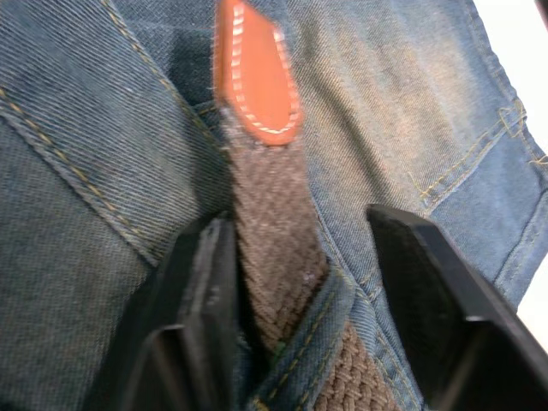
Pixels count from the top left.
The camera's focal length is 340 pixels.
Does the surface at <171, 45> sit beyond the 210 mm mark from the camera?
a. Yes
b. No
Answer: b.
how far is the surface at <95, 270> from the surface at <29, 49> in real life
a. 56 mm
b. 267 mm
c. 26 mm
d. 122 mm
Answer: a.
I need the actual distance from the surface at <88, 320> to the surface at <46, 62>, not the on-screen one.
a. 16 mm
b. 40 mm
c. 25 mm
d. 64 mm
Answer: d.
